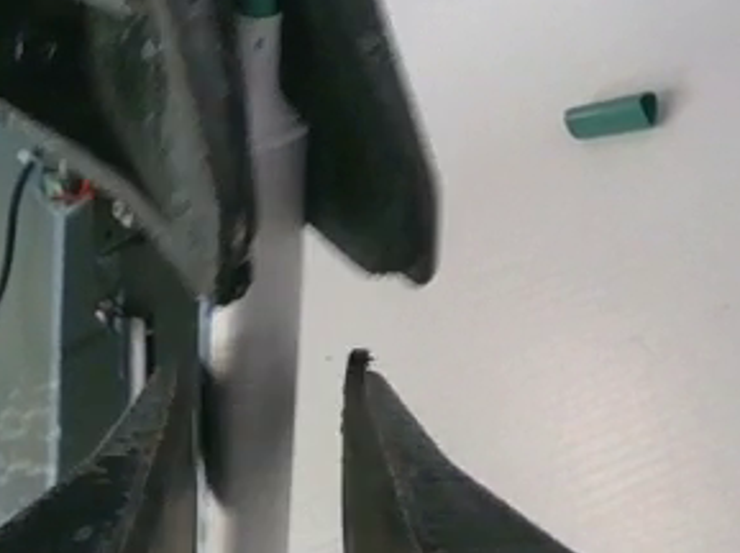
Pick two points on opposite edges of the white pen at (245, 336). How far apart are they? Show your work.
True size: about 1.1 cm
Edge pixels: (208, 334), (297, 339)
Size in pixels = sqrt((297 - 208)^2 + (339 - 334)^2) = 89 px
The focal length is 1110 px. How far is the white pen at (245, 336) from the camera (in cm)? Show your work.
Depth = focal length * true size / size in pixels = 1110 * 1.1 / 89 = 13.7 cm
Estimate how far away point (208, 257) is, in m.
0.12
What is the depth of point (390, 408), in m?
0.12
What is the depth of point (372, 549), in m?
0.11
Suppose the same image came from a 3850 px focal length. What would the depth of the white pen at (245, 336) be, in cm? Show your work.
Depth = focal length * true size / size in pixels = 3850 * 1.1 / 89 = 47.6 cm
